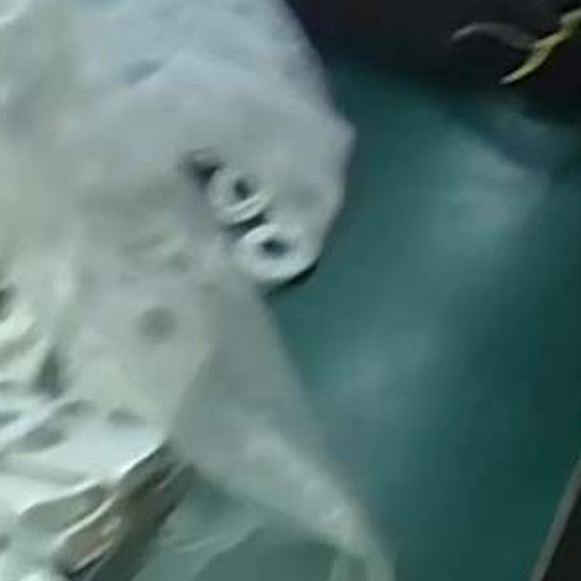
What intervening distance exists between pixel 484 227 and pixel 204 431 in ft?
0.80

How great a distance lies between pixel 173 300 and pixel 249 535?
0.16 meters

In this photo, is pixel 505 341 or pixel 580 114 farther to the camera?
pixel 580 114

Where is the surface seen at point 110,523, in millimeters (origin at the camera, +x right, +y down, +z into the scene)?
(-85, 109, 510)

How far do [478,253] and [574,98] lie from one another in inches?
5.01

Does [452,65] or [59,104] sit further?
[452,65]

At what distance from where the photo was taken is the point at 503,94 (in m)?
0.71

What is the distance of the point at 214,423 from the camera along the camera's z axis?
548 millimetres

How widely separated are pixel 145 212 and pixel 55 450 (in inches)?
6.78

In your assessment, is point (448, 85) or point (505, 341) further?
point (448, 85)

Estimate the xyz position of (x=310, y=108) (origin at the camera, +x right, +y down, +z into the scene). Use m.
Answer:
(0.012, -0.108, 0.671)

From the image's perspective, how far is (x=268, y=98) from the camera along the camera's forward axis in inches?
25.91

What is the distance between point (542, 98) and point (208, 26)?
0.23 metres

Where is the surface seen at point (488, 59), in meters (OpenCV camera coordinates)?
(0.123, -0.143, 0.705)

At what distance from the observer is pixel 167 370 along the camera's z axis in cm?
59.6

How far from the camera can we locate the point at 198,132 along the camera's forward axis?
0.65 meters

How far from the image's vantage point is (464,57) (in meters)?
0.71

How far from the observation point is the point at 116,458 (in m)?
0.55

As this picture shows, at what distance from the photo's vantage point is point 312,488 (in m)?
0.50

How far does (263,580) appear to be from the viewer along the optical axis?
491 millimetres

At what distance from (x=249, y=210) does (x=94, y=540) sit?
0.24 meters
